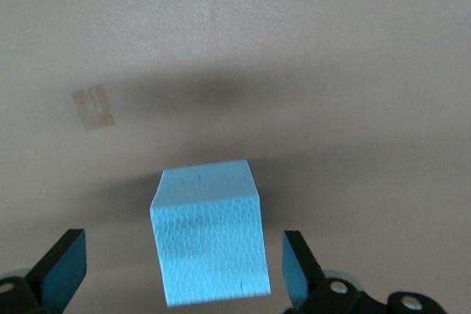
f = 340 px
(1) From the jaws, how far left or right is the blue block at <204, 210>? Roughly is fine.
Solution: 10 mm right
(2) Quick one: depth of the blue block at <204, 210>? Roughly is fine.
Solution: 185 mm
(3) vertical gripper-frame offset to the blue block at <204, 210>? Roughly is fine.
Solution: 6 mm up
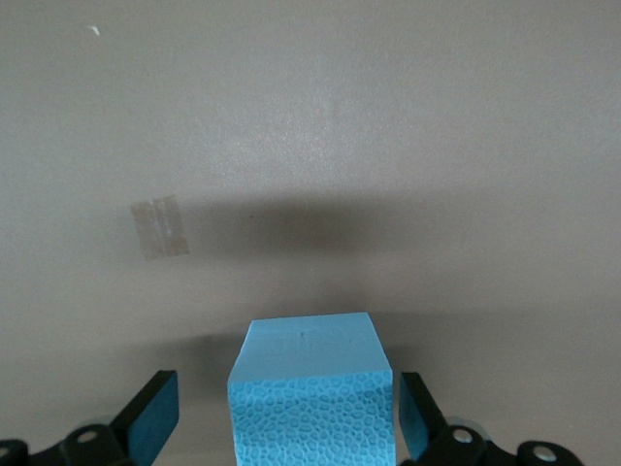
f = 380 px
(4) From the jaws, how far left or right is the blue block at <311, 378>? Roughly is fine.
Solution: 10 mm right
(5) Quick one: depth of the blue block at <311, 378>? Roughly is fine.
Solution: 137 mm
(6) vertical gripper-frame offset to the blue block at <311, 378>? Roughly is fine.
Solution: 13 mm up
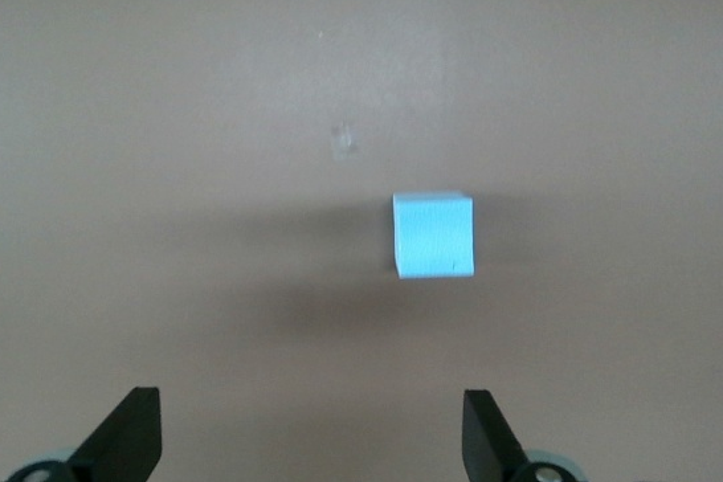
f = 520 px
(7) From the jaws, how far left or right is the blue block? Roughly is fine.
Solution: 82 mm right
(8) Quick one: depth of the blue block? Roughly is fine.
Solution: 413 mm
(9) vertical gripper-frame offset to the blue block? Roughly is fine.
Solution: 26 mm up
